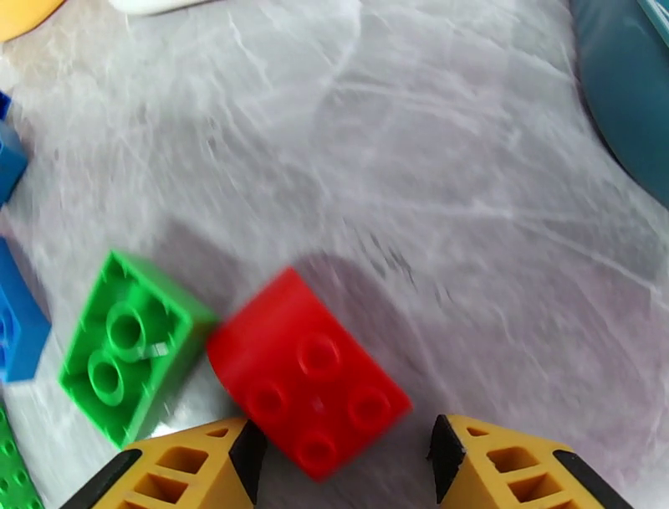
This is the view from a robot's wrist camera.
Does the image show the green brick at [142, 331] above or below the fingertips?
above

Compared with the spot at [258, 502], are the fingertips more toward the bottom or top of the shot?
top

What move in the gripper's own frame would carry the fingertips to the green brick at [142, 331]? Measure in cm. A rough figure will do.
left: 5cm / up: 3cm / forward: 0cm

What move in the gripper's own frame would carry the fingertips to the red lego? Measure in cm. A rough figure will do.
left: 1cm / up: 3cm / back: 0cm

